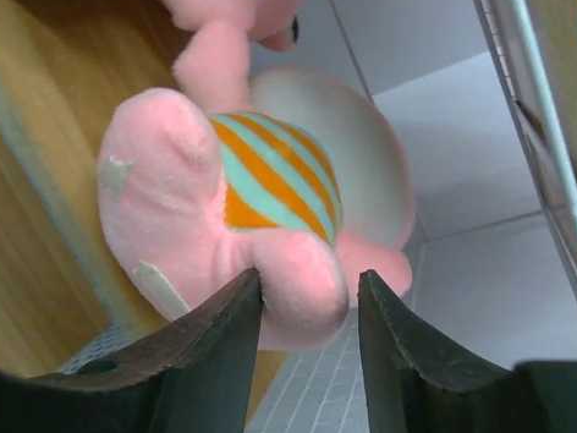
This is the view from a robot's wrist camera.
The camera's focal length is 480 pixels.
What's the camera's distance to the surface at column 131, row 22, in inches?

It's about 9.1 in away.

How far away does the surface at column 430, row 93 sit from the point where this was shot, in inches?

I'd estimate 16.9 in.

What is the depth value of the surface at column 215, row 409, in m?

Roughly 0.093 m from the viewpoint.

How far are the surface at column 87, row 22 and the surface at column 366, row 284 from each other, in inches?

Somewhere around 6.5 in.

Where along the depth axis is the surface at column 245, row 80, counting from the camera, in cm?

Around 20.9 cm.

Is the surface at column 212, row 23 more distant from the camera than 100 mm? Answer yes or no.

yes

